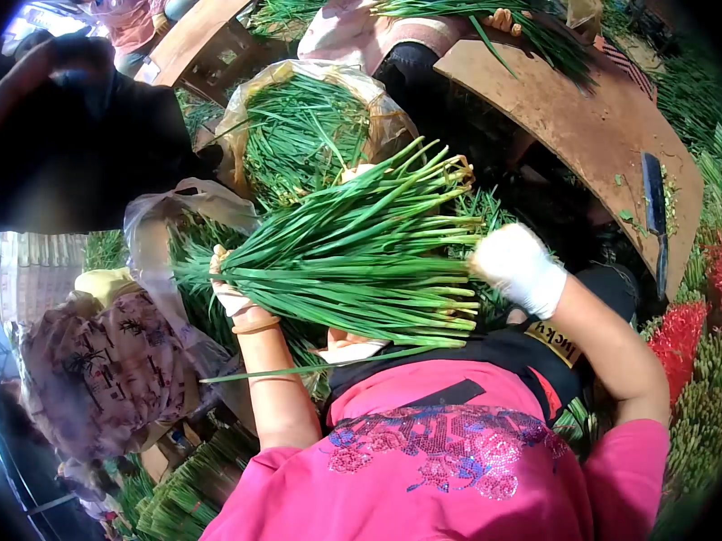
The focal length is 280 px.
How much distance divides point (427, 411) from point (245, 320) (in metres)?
0.279

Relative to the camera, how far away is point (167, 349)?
22.68 inches

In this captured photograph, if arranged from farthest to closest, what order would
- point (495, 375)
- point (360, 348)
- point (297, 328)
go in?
point (297, 328), point (360, 348), point (495, 375)

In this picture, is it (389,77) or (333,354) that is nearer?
(333,354)

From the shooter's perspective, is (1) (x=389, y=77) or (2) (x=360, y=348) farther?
(1) (x=389, y=77)

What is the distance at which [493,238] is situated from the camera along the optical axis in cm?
30.0

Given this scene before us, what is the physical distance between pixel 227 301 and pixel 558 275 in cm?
45.2

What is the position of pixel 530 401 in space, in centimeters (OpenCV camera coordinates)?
(23.8, 18.2, 30.3)

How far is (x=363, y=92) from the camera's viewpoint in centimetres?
46.3

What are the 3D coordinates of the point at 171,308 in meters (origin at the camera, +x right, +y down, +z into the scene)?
(-0.475, 0.096, 0.574)

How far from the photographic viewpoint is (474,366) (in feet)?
1.075

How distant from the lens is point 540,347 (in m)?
0.367

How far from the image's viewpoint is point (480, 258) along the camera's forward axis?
1.024 ft

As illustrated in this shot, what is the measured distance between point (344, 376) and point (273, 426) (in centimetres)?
13.8

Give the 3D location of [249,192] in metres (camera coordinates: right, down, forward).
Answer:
(-0.344, -0.245, 0.789)

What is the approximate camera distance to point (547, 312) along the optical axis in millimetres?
274

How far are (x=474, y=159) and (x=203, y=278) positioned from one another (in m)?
0.827

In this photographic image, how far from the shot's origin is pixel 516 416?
20.7cm

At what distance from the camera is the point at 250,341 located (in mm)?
373

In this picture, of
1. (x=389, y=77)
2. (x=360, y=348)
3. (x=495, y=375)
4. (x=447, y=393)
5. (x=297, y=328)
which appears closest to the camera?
(x=447, y=393)

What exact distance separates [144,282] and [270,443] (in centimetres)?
48.6

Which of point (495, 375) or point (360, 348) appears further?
point (360, 348)

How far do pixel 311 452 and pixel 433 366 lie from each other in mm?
193
